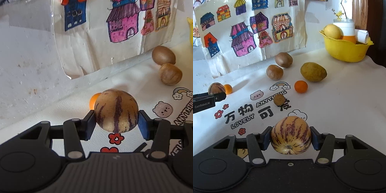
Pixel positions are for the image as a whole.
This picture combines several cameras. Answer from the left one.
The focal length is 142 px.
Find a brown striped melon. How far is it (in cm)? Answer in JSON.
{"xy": [116, 110], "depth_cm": 13.0}
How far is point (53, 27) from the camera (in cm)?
17.6
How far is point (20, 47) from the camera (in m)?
0.15
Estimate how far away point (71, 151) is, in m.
0.06
